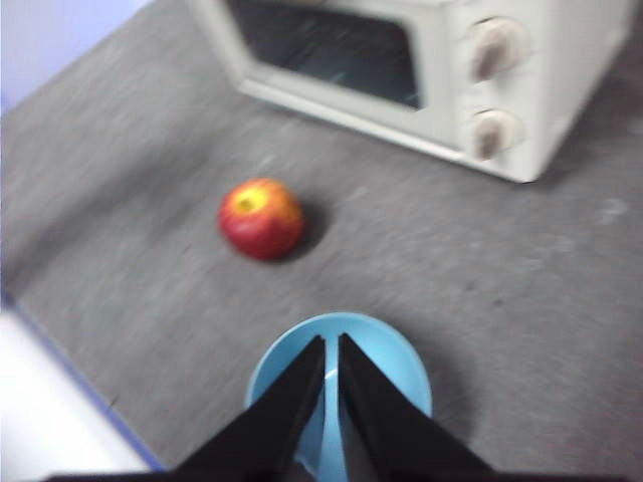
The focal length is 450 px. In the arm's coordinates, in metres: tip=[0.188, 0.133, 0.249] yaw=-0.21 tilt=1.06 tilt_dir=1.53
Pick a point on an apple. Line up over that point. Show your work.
Apple: at (262, 217)
Where the gripper would land: below the picture
Offset right in the picture ≈ -0.106 m
Offset up in the picture ≈ 0.203 m
Picture right, in the arm's axes = (cos(yaw), sin(yaw)) = (cos(-0.21), sin(-0.21)) = (0.978, -0.208)
Picture up, in the arm's axes = (-sin(yaw), cos(yaw)) = (0.208, 0.978)
Move = offset right × picture right + offset up × picture up = -0.106 × (0.978, -0.208) + 0.203 × (0.208, 0.978) = (-0.061, 0.221) m
New position = tip + move = (0.188, 0.133) + (-0.061, 0.221) = (0.127, 0.354) m
Length of the move = √((-0.061)² + 0.221²) = 0.229 m
Lined up to begin with (within 0.02 m)? 0.229 ≥ 0.02, so no
